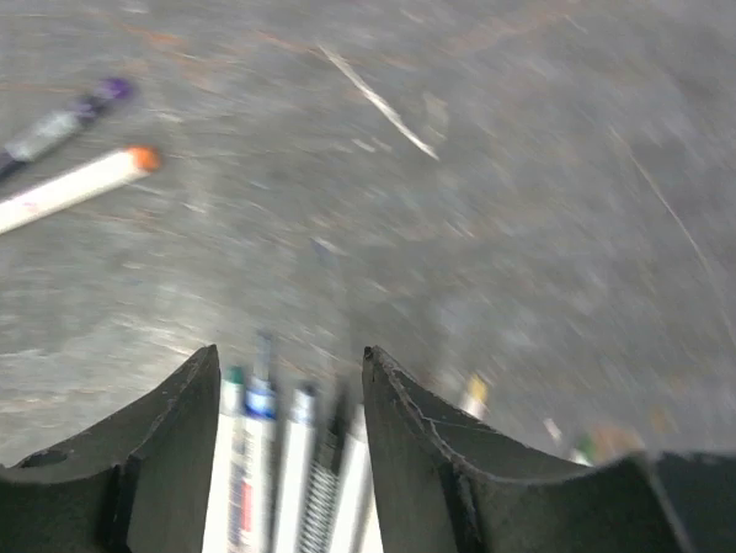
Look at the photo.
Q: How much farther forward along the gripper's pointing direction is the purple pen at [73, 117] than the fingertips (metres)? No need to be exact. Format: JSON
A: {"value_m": 0.14}
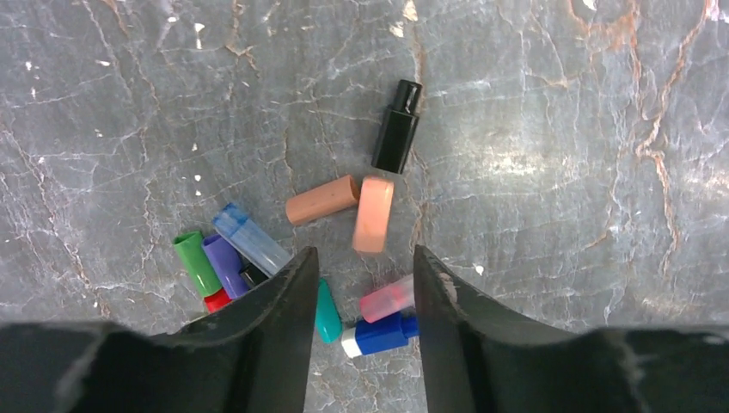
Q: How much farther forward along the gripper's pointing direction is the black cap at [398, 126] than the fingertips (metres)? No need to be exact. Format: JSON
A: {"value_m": 0.03}
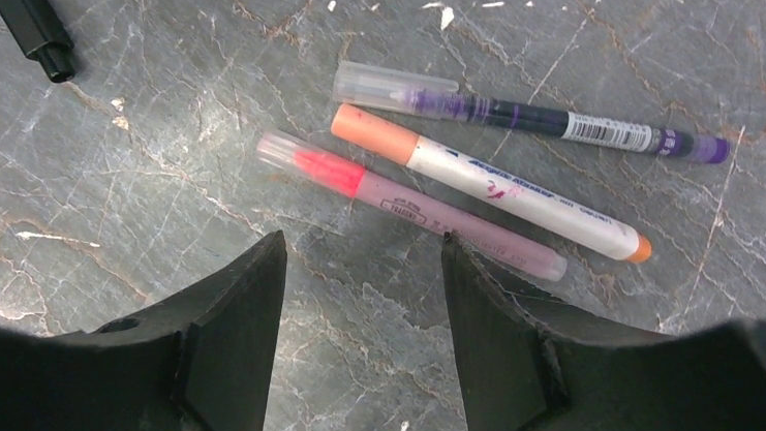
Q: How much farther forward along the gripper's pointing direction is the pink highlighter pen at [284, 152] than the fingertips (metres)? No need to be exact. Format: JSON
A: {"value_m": 0.03}
